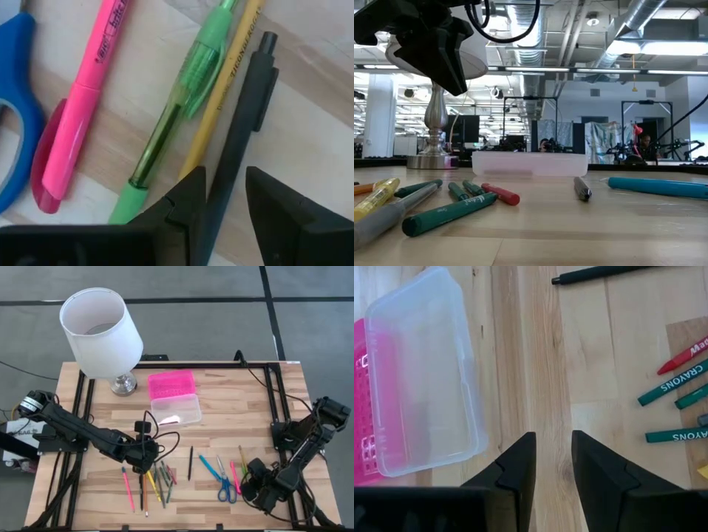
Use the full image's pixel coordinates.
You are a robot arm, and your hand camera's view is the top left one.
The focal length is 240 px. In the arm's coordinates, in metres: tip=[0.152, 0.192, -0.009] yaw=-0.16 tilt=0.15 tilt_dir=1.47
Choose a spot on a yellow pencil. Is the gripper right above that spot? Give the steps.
Yellow pencil: pixel (220, 88)
Going straight down, the gripper lands at: (226, 170)
Offset right in the image ~ -0.003 m
Offset up in the image ~ 0.039 m
Image right, in the arm's axes = (cos(yaw), sin(yaw)) = (cos(-0.16), sin(-0.16)) = (0.987, -0.159)
Image up, in the arm's axes = (-sin(yaw), cos(yaw)) = (0.159, 0.987)
Move = offset right * image right + offset up * image up = -0.003 * (0.987, -0.159) + 0.039 * (0.159, 0.987) = (0.003, 0.039) m
Goal = tip + move = (0.152, 0.192) + (0.003, 0.039) = (0.155, 0.231) m
Length of the move = sqrt(0.003**2 + 0.039**2) = 0.039 m
Lined up (within 0.02 m)? 0.039 >= 0.02, so no
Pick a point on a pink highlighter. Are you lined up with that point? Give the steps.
Pink highlighter: pixel (77, 111)
Going straight down, the gripper lands at: (226, 170)
Offset right in the image ~ -0.067 m
Offset up in the image ~ 0.030 m
Image right, in the arm's axes = (cos(yaw), sin(yaw)) = (cos(-0.16), sin(-0.16)) = (0.987, -0.159)
Image up, in the arm's axes = (-sin(yaw), cos(yaw)) = (0.159, 0.987)
Move = offset right * image right + offset up * image up = -0.067 * (0.987, -0.159) + 0.030 * (0.159, 0.987) = (-0.061, 0.040) m
Goal = tip + move = (0.152, 0.192) + (-0.061, 0.040) = (0.091, 0.232) m
Length of the move = sqrt((-0.061)**2 + 0.040**2) = 0.073 m
Lined up (within 0.02 m)? 0.073 >= 0.02, so no
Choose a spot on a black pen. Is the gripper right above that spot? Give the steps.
Black pen: pixel (234, 140)
Going straight down, the gripper lands at: (226, 170)
Offset right in the image ~ 0.004 m
Offset up in the image ~ 0.015 m
Image right, in the arm's axes = (cos(yaw), sin(yaw)) = (cos(-0.16), sin(-0.16)) = (0.987, -0.159)
Image up, in the arm's axes = (-sin(yaw), cos(yaw)) = (0.159, 0.987)
Move = offset right * image right + offset up * image up = 0.004 * (0.987, -0.159) + 0.015 * (0.159, 0.987) = (0.006, 0.014) m
Goal = tip + move = (0.152, 0.192) + (0.006, 0.014) = (0.158, 0.206) m
Length of the move = sqrt(0.006**2 + 0.014**2) = 0.015 m
Lined up (within 0.02 m)? 0.015 < 0.02, so yes
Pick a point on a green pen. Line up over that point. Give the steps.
Green pen: pixel (181, 96)
Going straight down, the gripper lands at: (226, 170)
Offset right in the image ~ -0.021 m
Offset up in the image ~ 0.035 m
Image right, in the arm's axes = (cos(yaw), sin(yaw)) = (cos(-0.16), sin(-0.16)) = (0.987, -0.159)
Image up, in the arm's axes = (-sin(yaw), cos(yaw)) = (0.159, 0.987)
Move = offset right * image right + offset up * image up = -0.021 * (0.987, -0.159) + 0.035 * (0.159, 0.987) = (-0.015, 0.038) m
Goal = tip + move = (0.152, 0.192) + (-0.015, 0.038) = (0.137, 0.230) m
Length of the move = sqrt((-0.015)**2 + 0.038**2) = 0.041 m
Lined up before the move (within 0.02 m)? 0.041 >= 0.02, so no
